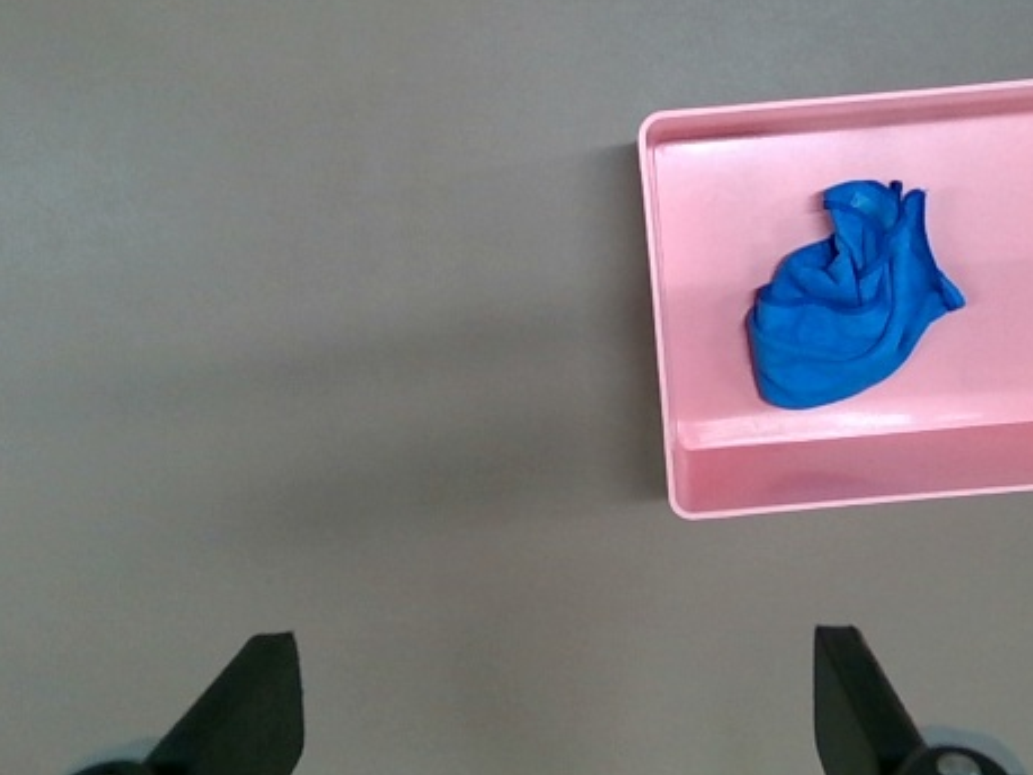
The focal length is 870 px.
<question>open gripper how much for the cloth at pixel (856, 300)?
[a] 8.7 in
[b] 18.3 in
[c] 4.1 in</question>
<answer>c</answer>
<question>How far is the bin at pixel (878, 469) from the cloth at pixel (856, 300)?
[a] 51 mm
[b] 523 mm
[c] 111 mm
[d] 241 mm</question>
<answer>c</answer>
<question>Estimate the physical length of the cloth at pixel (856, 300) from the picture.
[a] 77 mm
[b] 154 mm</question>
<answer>b</answer>
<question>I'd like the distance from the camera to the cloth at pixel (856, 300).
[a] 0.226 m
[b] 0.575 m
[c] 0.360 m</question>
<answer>b</answer>
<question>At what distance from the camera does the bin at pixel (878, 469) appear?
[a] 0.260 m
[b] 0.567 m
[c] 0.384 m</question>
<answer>b</answer>
